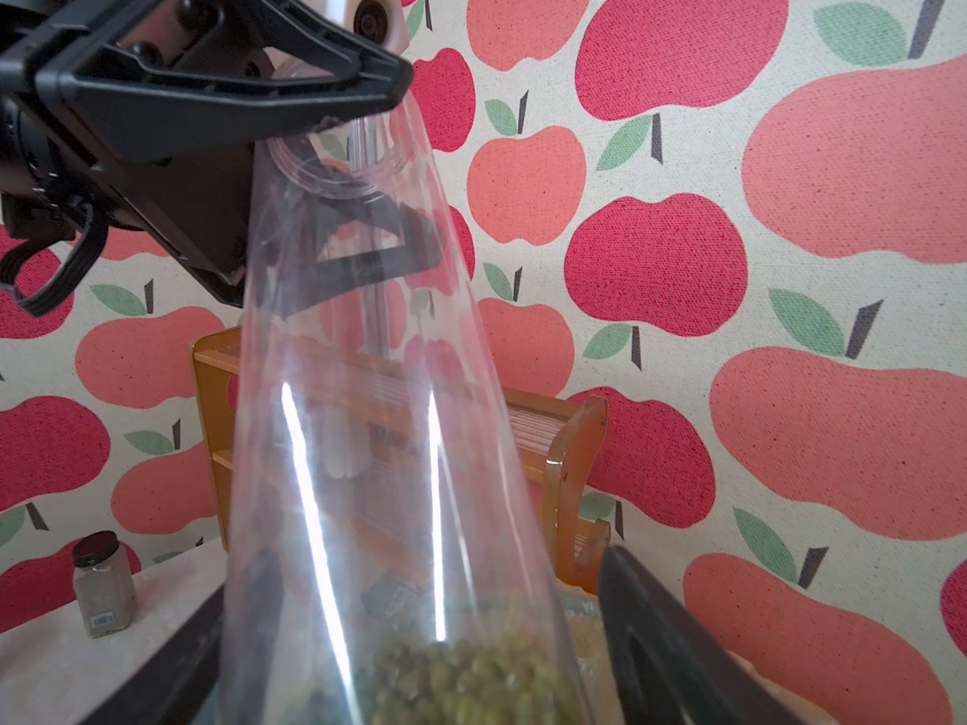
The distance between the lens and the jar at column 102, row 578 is 50 cm.
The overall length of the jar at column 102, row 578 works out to 11 cm.
